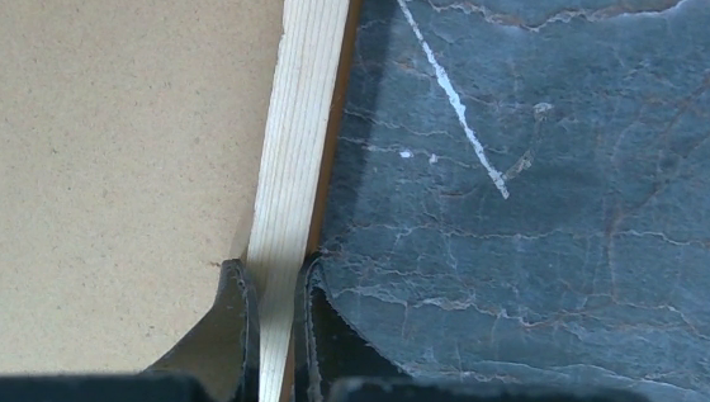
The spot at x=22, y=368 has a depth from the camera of 17 cm.
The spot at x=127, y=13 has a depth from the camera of 14 cm.
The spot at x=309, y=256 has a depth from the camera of 15 cm.
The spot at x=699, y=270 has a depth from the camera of 15 cm.
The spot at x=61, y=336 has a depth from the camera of 17 cm.
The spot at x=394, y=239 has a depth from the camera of 15 cm.
